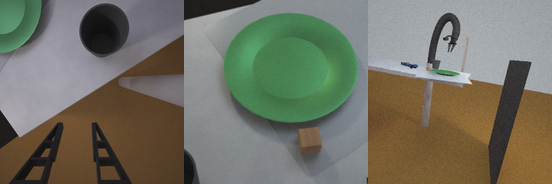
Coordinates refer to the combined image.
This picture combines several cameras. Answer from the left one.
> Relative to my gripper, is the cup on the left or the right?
Hmm, right.
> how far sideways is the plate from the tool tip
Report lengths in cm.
That's 20.7cm left.
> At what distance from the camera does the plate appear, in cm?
It's roughly 26.5cm from the lens.
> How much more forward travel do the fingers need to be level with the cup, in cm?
19.4cm more.
